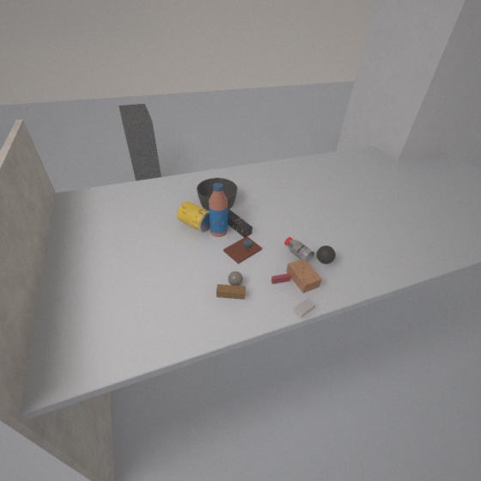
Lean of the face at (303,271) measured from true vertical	90 deg
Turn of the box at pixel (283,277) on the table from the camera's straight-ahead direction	75 deg
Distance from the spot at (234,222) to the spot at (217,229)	6.8 cm
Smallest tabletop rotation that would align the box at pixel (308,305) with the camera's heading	51 deg
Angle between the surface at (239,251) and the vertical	89 deg
